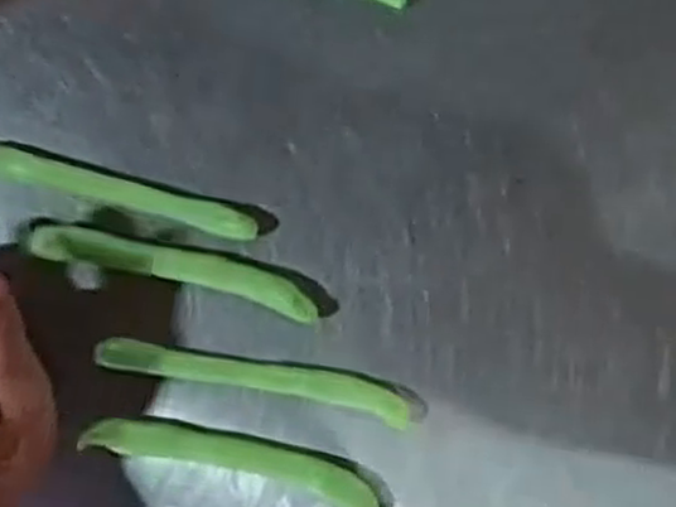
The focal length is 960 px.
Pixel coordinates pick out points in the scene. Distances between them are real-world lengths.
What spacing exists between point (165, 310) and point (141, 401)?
0.153ft

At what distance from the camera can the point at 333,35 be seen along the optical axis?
493mm

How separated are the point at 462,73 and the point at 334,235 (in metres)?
0.107

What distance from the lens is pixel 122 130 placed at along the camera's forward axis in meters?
0.495

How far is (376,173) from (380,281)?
0.185ft

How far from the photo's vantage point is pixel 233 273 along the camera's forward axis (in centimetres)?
49.8

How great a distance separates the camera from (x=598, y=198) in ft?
1.616

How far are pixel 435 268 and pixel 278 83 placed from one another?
0.414 feet

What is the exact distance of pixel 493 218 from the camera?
19.60 inches

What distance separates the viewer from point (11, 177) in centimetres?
48.8

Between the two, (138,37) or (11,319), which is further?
(138,37)

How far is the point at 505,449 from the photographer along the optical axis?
50.6 cm

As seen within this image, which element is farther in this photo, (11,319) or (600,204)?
(600,204)

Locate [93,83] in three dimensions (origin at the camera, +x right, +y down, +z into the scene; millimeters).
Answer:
(-125, -89, 493)

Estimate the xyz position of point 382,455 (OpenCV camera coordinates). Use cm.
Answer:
(2.4, 10.2, 50.2)

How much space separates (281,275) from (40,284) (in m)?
0.120

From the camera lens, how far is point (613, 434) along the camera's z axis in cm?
50.6

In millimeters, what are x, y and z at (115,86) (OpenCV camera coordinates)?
(-114, -87, 493)

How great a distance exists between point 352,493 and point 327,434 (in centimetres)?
3.3

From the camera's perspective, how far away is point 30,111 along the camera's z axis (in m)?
0.493
